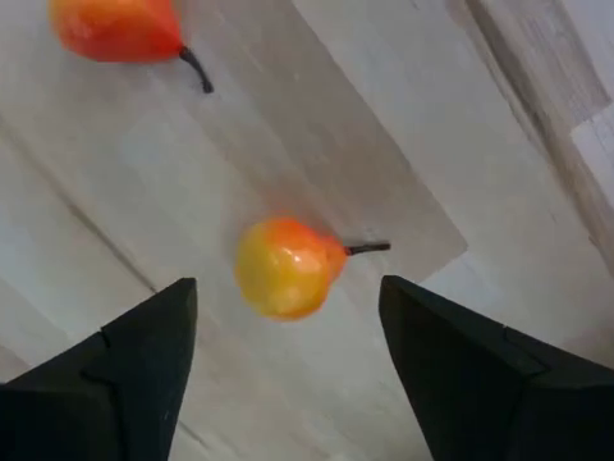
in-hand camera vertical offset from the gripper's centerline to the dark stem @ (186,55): 0.060 metres up.
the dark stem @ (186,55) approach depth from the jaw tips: 0.033 metres.
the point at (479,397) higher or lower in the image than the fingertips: Lower.
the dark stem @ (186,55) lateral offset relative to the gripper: 0.032 metres left.
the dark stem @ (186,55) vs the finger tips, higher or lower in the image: Higher.
